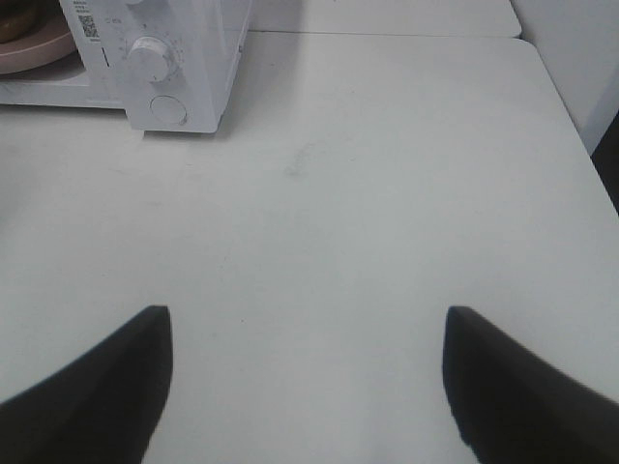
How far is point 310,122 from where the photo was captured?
0.561 m

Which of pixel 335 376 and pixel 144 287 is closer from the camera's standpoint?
pixel 335 376

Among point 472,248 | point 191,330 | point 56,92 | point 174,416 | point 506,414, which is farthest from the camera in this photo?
point 56,92

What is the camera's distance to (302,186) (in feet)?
1.609

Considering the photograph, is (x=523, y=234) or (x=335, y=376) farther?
(x=523, y=234)

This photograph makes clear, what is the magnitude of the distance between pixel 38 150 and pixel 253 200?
0.812 ft

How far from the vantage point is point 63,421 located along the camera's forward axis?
0.069 m

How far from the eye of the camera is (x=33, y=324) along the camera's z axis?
38.6cm

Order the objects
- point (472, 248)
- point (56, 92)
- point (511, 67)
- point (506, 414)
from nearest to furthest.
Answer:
point (506, 414) → point (472, 248) → point (56, 92) → point (511, 67)

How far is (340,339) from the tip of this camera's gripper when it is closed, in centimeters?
26.6

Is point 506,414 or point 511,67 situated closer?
point 506,414

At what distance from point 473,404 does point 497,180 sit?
43.0 cm

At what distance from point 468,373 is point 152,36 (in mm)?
425

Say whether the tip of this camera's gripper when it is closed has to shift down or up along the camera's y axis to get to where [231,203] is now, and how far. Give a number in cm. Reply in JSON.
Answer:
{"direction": "up", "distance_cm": 4.2}

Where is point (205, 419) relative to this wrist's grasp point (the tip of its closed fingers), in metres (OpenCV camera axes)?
(-0.073, 0.111, 0.218)

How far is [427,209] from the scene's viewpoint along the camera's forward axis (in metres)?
0.470

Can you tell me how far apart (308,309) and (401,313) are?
0.250 feet

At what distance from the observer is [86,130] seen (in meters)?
0.548

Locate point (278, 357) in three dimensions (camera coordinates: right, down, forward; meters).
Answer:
(-0.024, 0.109, 0.368)

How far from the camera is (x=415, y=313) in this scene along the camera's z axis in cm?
39.3

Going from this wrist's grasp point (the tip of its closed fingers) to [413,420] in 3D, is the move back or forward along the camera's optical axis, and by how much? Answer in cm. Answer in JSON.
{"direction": "forward", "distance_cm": 21.7}

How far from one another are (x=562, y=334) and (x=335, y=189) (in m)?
0.234

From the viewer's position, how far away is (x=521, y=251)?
0.436 m

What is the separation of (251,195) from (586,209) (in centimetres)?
32.5

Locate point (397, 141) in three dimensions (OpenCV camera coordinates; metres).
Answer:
(0.097, -0.081, 0.538)

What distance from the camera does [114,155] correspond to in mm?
521

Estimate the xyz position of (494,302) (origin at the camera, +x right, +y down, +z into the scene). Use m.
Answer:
(0.152, 0.073, 0.400)
